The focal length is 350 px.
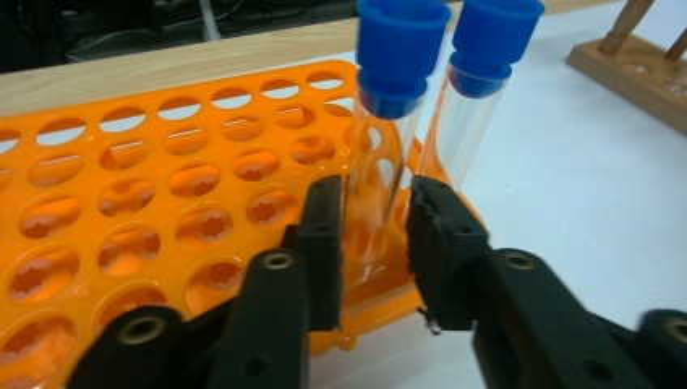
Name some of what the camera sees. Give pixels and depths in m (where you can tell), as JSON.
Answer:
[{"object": "clear blue-capped test tube", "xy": [388, 138]}, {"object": "orange plastic rack", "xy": [162, 209], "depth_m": 0.117}]

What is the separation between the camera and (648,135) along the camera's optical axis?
23.3 cm

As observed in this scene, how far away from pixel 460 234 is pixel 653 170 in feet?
0.713

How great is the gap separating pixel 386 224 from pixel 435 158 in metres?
0.021

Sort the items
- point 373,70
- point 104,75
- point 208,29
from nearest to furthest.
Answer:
point 373,70
point 104,75
point 208,29

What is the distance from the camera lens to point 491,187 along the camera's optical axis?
0.196 meters

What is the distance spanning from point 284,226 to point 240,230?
14 millimetres

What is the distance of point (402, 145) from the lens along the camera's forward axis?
0.072 meters

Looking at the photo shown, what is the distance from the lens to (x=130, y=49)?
146.3 cm

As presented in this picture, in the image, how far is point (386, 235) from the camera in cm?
9.7

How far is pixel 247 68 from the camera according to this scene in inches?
11.74

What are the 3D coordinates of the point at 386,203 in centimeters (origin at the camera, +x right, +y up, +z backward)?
(1.0, -0.2, -8.4)

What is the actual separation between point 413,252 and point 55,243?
0.351 ft

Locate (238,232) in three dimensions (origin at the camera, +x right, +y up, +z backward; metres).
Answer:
(-0.033, -0.012, -0.113)

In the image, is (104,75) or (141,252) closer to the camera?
(141,252)

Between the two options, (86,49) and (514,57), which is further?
(86,49)

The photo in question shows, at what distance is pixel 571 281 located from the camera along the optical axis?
16.0cm

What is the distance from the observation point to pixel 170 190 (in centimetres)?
12.3
